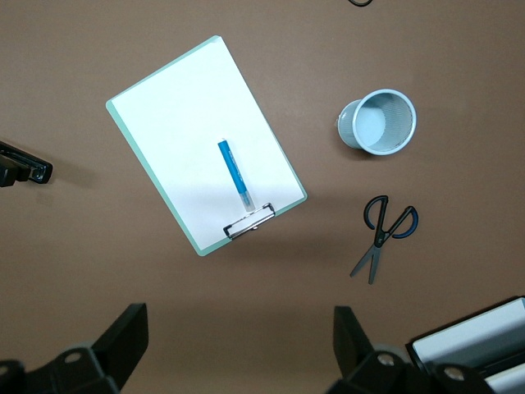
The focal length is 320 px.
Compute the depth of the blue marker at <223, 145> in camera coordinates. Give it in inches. approximately 20.7 in
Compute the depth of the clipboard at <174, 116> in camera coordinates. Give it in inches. approximately 20.8 in
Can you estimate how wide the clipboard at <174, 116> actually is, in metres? approximately 0.221 m
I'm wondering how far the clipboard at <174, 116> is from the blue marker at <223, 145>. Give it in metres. approximately 0.096 m
